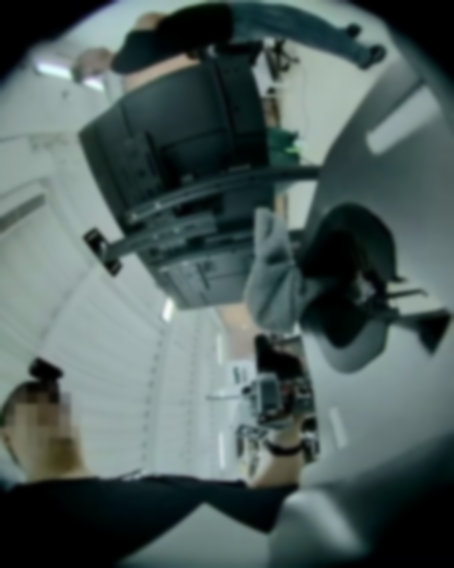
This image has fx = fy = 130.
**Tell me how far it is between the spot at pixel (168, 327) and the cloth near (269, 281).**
2.878 meters.

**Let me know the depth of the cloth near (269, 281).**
0.090 meters.

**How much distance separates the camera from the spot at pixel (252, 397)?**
0.203 meters.

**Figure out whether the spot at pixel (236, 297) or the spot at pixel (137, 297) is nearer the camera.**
The spot at pixel (236, 297).

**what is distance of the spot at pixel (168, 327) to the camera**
2.530 meters.

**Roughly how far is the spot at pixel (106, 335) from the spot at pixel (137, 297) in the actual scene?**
0.810 meters.

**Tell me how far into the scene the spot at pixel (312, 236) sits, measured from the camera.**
0.070 meters.

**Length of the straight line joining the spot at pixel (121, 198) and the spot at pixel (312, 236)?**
0.678 meters.

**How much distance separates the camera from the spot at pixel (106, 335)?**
1.279 meters.

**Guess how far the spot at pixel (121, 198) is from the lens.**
0.413 meters.

